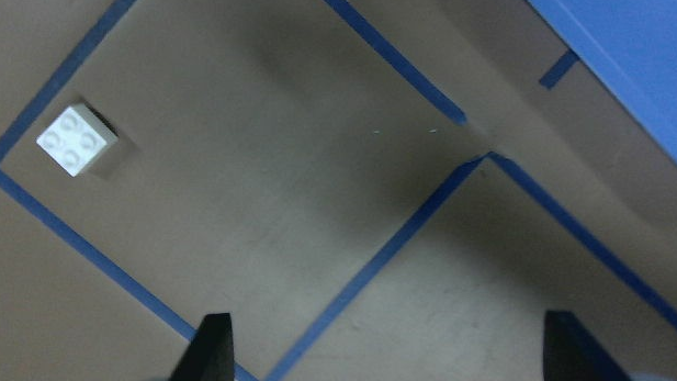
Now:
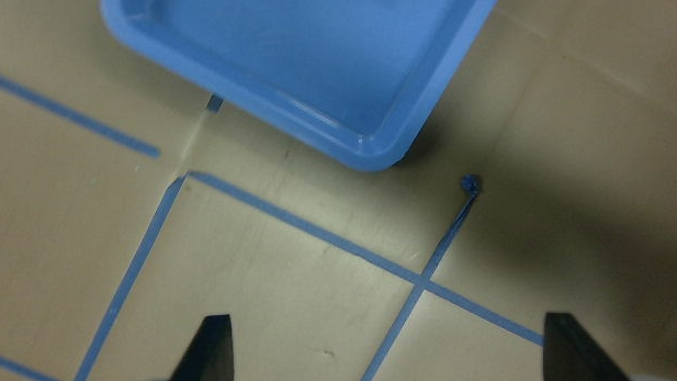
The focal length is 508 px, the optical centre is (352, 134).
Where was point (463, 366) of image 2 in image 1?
out of view
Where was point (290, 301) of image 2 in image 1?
hidden
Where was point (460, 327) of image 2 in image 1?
out of view
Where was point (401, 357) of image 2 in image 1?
out of view
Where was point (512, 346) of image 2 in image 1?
out of view
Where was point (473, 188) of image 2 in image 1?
out of view
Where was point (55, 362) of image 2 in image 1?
out of view
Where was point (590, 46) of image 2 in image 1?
out of view
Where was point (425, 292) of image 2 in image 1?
out of view
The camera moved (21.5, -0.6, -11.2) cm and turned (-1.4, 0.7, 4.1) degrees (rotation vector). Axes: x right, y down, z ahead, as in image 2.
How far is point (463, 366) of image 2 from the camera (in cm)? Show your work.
Match in image 1: out of view, so can't triangulate
Depth by eye ≈ 51.1 cm
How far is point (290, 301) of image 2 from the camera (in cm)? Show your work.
Match in image 1: hidden, so can't triangulate
Depth by eye ≈ 49.2 cm
